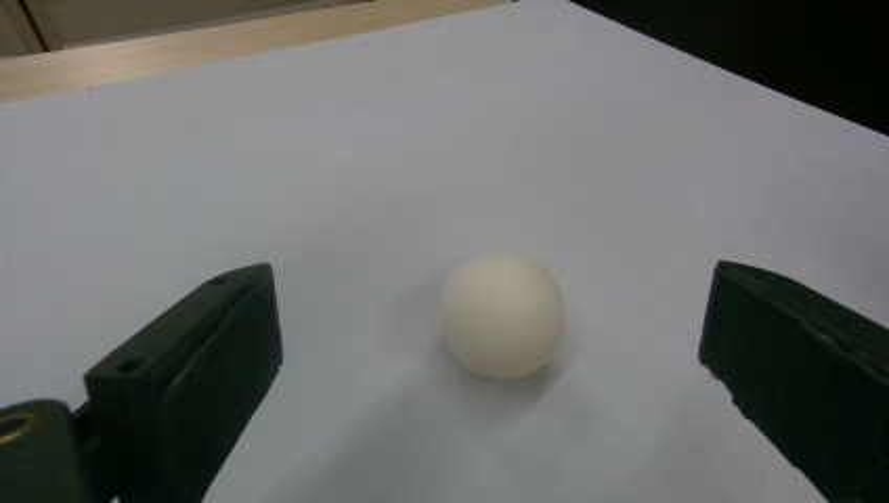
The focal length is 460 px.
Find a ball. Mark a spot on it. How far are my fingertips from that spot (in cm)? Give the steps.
Where the fingertips would meet: at (483, 281), depth ≈ 11.4 cm
Ball: at (500, 315), depth ≈ 12.9 cm
Ahead = object depth - fingertip depth = 12.9 - 11.4 = 1.5 cm
Right of the fingertips ≈ 0.6 cm
Down from the fingertips ≈ 1.1 cm
Total distance = √(ahead² + right² + down²) = √(1.5² + 0.6² + 1.1²) = 2.0 cm
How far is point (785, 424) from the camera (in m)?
0.063
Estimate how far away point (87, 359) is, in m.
0.139
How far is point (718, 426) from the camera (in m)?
0.151
